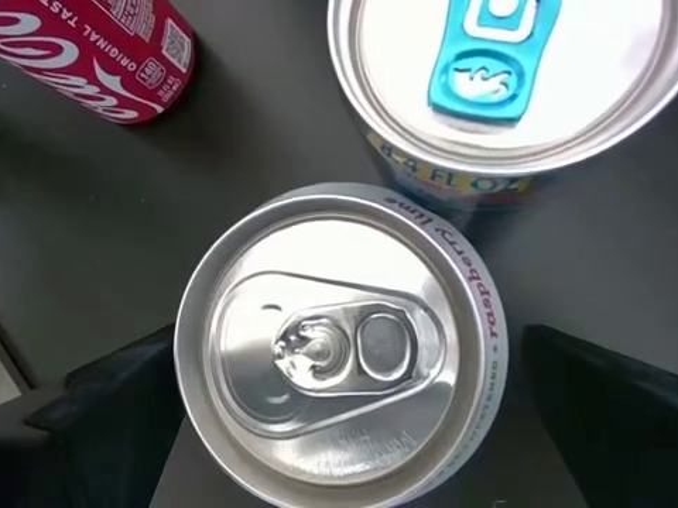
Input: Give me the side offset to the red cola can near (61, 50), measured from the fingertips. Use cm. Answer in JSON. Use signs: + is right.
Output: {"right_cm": -10.4}
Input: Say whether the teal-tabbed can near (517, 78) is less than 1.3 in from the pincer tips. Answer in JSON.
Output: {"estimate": false}
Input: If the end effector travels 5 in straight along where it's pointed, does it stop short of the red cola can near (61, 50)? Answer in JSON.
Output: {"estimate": false}
